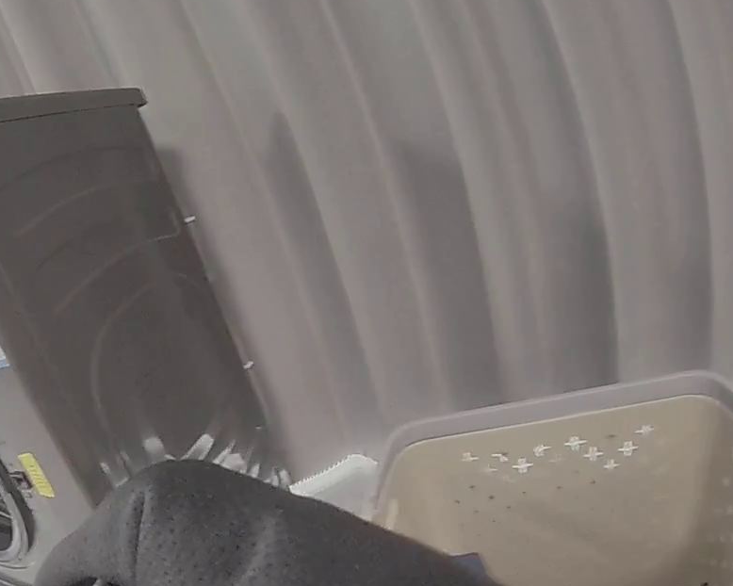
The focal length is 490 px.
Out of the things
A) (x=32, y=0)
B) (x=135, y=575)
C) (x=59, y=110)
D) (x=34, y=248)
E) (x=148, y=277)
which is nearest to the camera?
(x=135, y=575)

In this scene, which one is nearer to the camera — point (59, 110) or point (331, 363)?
point (59, 110)

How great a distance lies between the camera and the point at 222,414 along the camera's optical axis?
0.656 m

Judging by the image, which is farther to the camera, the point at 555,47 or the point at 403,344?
the point at 403,344

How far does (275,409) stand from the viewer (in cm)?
94.1

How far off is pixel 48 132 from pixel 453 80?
0.550m

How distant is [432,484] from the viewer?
0.577m

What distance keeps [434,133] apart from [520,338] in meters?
0.354

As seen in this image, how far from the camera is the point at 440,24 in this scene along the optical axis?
0.680m

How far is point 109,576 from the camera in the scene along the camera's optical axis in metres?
0.068

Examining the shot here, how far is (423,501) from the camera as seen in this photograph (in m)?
0.576

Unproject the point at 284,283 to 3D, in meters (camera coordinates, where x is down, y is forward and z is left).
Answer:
(-0.019, 0.918, 0.151)

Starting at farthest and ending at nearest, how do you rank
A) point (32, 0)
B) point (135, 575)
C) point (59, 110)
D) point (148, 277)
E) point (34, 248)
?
point (32, 0) → point (148, 277) → point (59, 110) → point (34, 248) → point (135, 575)

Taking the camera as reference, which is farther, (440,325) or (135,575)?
(440,325)

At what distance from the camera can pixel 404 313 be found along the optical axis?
92.0 centimetres

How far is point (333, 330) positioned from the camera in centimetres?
92.5

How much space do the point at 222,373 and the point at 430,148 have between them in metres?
0.468

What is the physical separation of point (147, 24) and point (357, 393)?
77.4 cm

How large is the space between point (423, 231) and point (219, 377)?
42.8cm

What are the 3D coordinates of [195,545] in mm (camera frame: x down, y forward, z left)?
(41, 69, 24)

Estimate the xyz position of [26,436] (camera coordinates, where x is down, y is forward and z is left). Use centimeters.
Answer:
(13.5, 35.5, 29.5)

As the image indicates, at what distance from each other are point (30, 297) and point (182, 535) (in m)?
0.391

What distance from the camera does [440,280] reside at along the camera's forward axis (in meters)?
0.903
